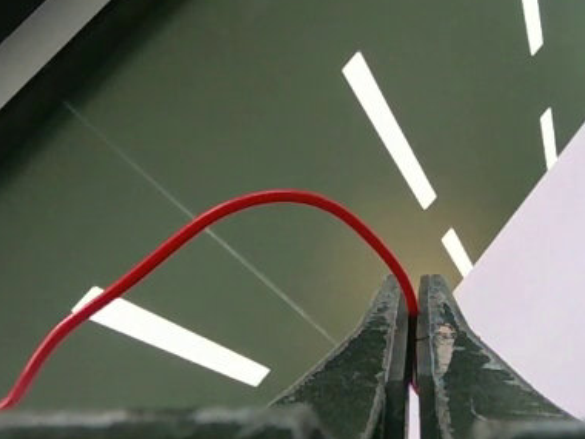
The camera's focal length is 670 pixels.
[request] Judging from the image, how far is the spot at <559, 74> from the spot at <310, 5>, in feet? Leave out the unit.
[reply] 1.7
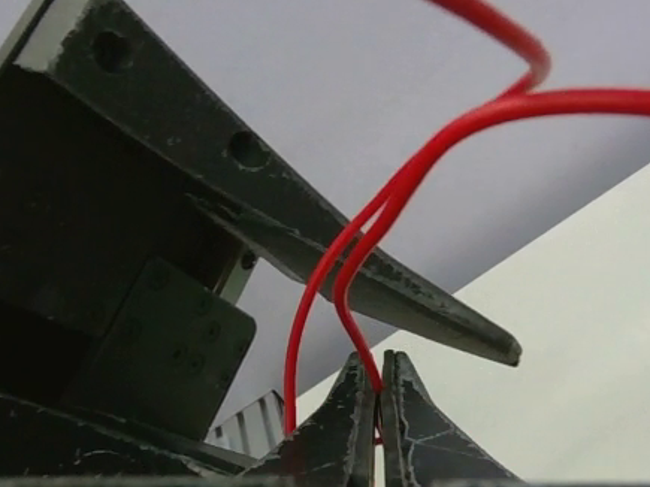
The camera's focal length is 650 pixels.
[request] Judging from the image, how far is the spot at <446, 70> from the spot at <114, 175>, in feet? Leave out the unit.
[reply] 1.8
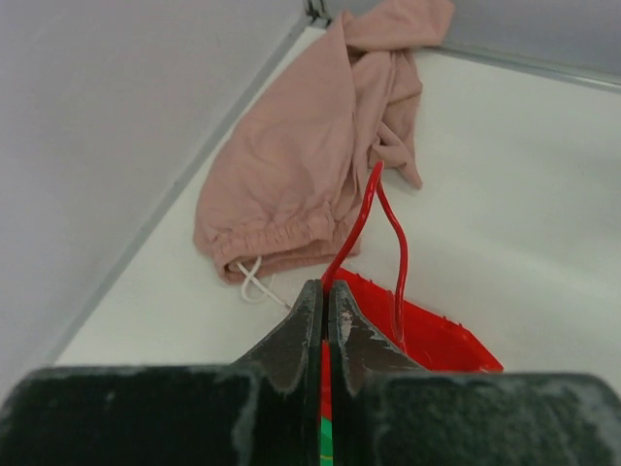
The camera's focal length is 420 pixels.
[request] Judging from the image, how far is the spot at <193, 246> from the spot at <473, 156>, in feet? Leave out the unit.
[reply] 1.2
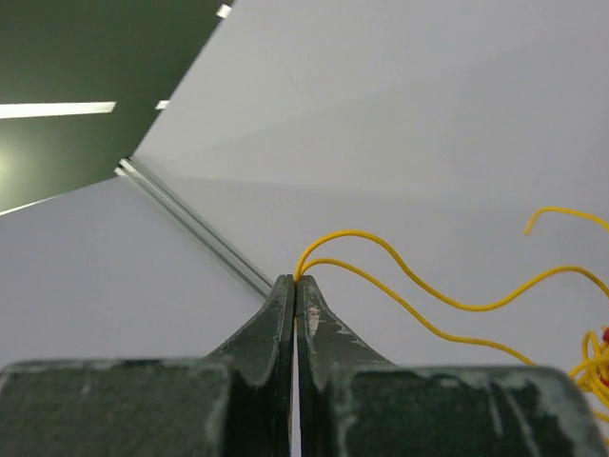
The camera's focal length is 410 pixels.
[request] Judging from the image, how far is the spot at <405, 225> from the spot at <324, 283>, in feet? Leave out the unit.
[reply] 0.6
